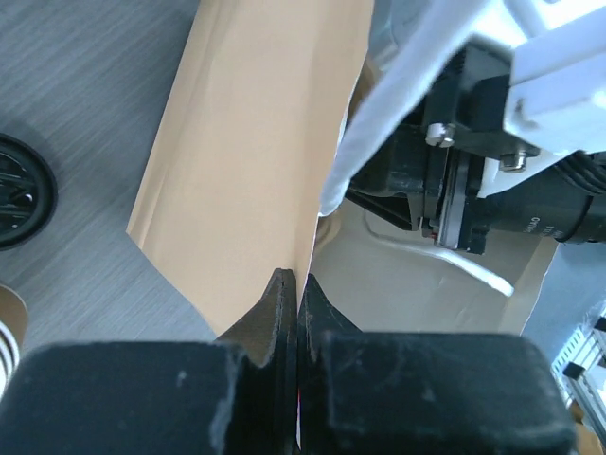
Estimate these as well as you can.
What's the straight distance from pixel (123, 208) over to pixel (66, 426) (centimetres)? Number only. 34.1
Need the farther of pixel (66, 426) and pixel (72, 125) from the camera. pixel (72, 125)
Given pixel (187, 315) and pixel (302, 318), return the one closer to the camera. pixel (302, 318)
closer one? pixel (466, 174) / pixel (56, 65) pixel (466, 174)
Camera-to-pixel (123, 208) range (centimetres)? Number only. 33.7
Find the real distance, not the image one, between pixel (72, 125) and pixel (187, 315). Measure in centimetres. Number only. 20.2
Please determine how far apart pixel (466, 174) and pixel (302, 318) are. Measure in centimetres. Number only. 9.5
